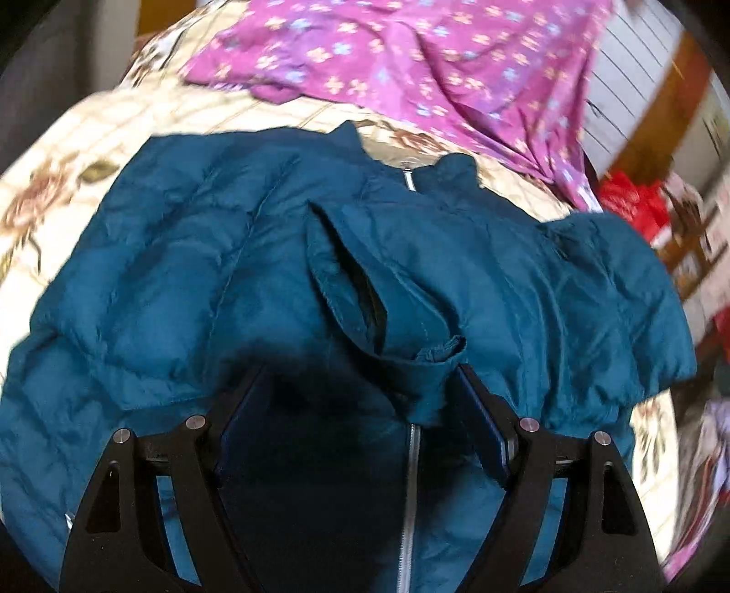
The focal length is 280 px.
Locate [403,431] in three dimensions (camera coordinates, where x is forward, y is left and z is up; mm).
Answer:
(134, -22, -69)

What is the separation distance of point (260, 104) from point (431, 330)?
1.526 ft

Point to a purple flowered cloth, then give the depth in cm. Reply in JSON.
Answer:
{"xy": [410, 68], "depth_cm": 53.4}

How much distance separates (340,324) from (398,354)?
0.029 m

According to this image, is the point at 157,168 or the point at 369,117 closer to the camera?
the point at 157,168

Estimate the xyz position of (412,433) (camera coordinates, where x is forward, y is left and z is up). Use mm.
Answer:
(134, -27, -71)

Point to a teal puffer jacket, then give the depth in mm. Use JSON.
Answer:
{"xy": [182, 273], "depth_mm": 126}

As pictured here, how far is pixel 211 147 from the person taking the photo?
0.617ft

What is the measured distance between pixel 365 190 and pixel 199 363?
6.11 inches

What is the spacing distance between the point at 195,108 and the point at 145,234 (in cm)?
33.9

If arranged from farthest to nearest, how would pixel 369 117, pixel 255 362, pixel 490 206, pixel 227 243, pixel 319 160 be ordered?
pixel 369 117, pixel 490 206, pixel 319 160, pixel 227 243, pixel 255 362

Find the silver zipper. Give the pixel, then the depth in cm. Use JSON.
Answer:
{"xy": [413, 479], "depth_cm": 12.1}

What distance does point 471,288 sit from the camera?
0.126 m

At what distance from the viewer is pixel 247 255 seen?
148 mm

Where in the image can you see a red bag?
(634, 205)

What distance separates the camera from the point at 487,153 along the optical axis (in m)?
0.628

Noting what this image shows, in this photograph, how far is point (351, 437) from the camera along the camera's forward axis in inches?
4.92

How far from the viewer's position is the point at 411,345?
4.71 inches

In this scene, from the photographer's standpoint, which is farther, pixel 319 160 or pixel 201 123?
pixel 201 123

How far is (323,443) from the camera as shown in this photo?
119 millimetres

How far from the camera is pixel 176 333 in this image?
10.7 cm
